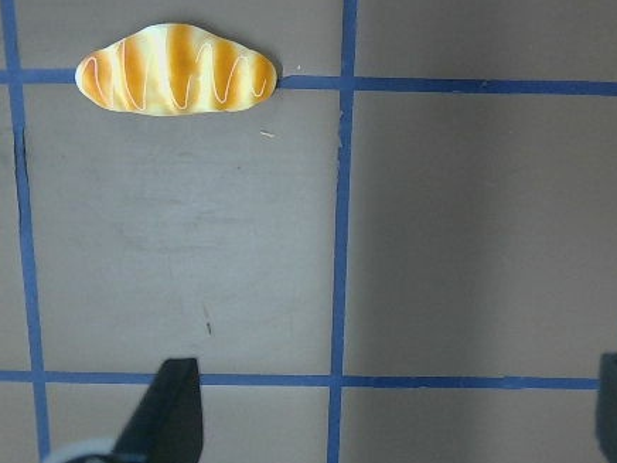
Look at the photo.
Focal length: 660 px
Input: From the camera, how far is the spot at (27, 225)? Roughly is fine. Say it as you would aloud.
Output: Fifty-two centimetres.
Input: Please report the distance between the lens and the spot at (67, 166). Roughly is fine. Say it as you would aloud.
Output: Fifty centimetres.
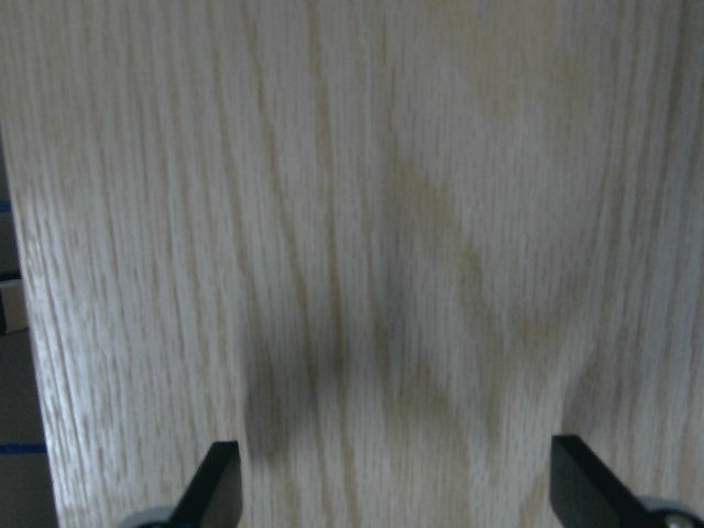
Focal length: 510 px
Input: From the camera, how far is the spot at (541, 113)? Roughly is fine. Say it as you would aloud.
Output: Fifteen centimetres.
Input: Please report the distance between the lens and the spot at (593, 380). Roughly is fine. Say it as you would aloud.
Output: Seventeen centimetres.
